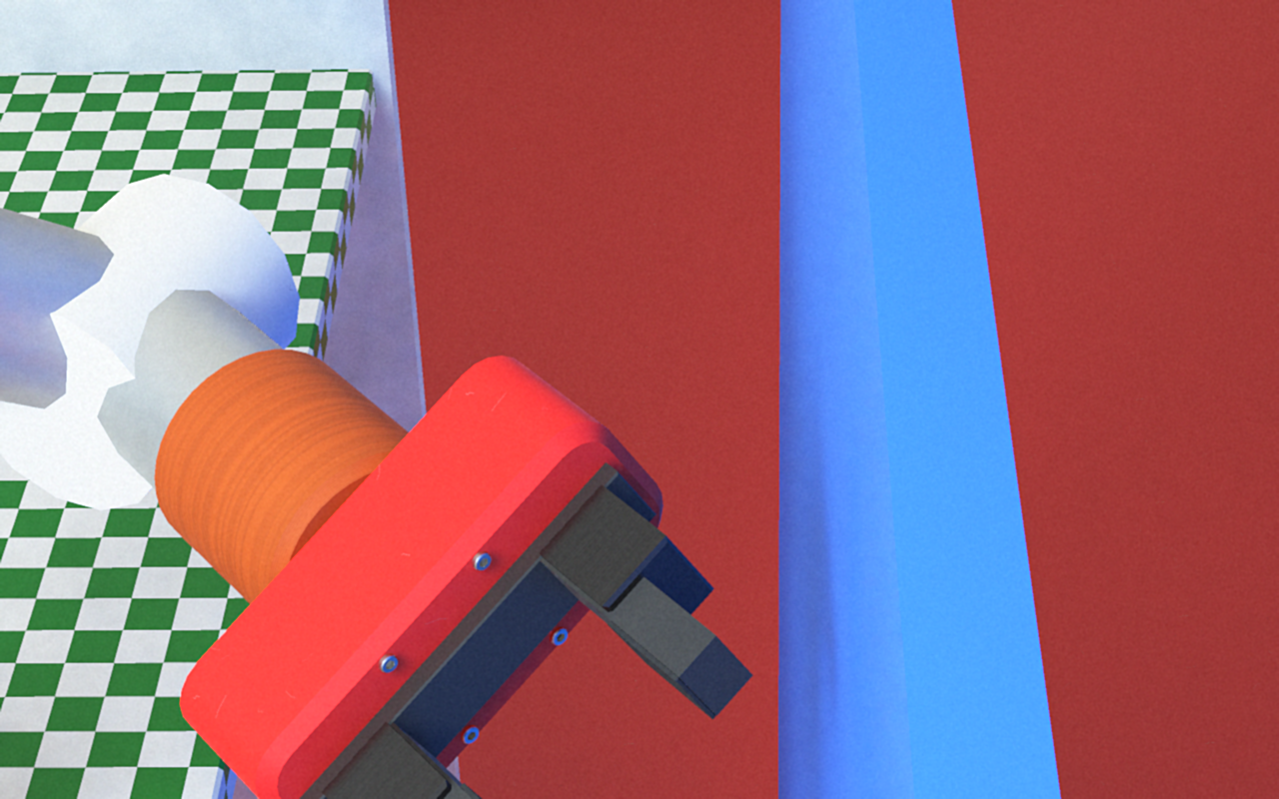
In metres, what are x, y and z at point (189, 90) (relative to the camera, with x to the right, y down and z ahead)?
(-0.264, -0.181, 1.600)

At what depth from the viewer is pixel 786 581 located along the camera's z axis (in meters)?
1.512

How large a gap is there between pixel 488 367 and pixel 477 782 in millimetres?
1494

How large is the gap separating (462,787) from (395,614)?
4.7cm

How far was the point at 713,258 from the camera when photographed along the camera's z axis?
275.9 centimetres

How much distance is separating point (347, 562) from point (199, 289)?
139mm

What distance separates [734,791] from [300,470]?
1.477 m

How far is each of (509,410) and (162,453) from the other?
11.1 centimetres

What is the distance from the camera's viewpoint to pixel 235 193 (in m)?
1.506

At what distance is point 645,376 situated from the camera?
8.524 feet

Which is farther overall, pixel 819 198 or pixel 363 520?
pixel 819 198

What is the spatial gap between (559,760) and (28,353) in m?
1.450

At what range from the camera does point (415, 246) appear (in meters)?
2.793

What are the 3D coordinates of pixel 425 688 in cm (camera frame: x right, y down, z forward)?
(-5.3, 7.2, 67.5)

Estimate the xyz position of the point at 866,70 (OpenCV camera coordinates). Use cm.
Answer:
(4.5, -6.5, 53.9)

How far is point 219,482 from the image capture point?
72.1 cm

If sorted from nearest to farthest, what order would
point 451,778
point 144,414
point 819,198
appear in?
point 451,778
point 144,414
point 819,198

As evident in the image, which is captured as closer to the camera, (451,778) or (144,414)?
(451,778)

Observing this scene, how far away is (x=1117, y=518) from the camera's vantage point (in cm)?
240.5

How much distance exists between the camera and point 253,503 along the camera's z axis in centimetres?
70.9

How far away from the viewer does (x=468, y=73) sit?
10.101 ft

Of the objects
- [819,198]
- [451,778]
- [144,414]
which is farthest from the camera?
[819,198]
